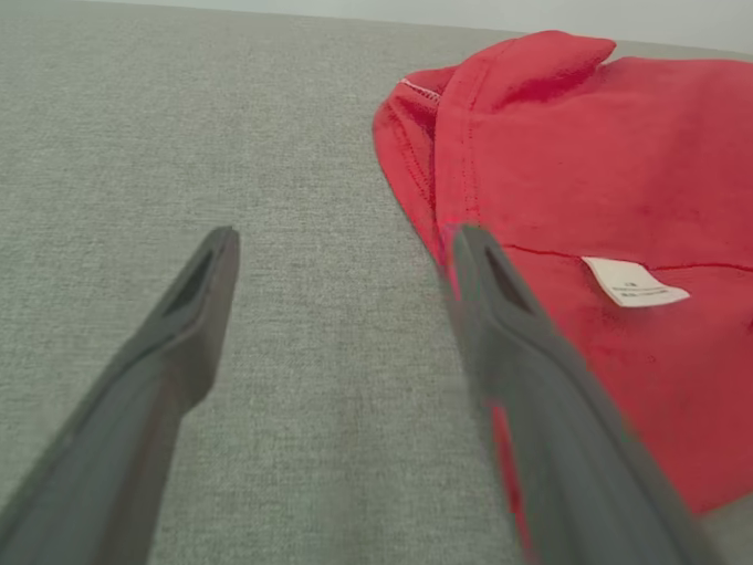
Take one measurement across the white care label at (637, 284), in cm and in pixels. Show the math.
True size ≈ 3.4 cm
Edges: (597, 280), (686, 291)
Apparent size = √((686 − 597)² + (291 − 280)²) = 90 px
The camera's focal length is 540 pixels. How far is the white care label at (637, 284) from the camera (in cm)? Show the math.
Distance = focal length × true size / apparent size = 540 × 3.4 / 90 = 20.4 cm
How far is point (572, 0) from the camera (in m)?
0.623
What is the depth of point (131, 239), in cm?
21.1
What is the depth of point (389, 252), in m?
0.219
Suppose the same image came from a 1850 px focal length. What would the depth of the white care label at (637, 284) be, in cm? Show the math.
Distance = focal length × true size / apparent size = 1850 × 3.4 / 90 = 69.9 cm
